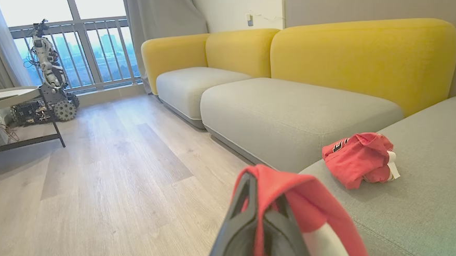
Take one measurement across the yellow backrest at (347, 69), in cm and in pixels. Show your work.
True span ≈ 116.3 cm
Edge pixels: (271, 73), (455, 65)
Span in the image = √((455 − 271)² + (73 − 65)²) = 184 px
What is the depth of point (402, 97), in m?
1.161
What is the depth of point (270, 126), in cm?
110.7
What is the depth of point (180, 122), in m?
2.191
